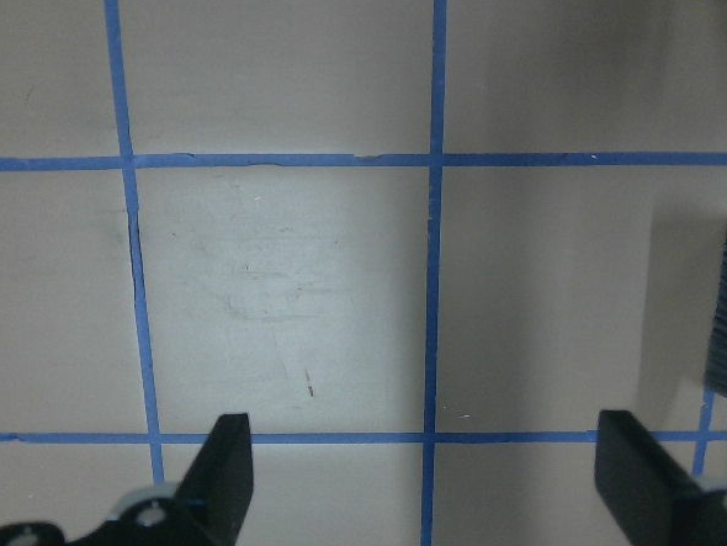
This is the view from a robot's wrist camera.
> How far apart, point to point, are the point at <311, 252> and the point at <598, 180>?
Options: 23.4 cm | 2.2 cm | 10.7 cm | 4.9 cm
23.4 cm
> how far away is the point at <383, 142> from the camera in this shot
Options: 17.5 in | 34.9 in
17.5 in
